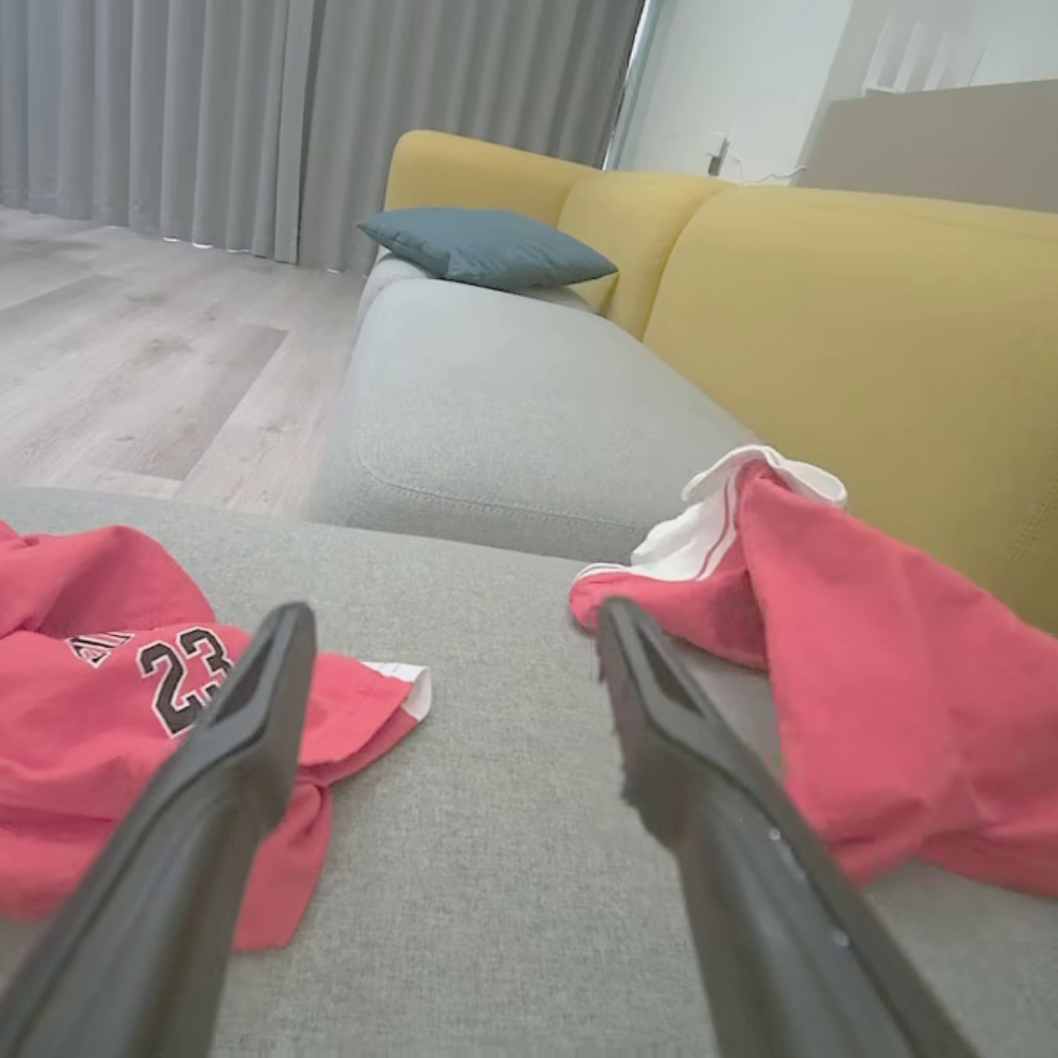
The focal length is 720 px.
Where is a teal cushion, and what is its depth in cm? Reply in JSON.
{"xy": [487, 247], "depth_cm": 161.1}
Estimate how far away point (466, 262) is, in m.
1.57
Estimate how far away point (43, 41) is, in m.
3.05
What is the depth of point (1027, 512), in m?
0.62
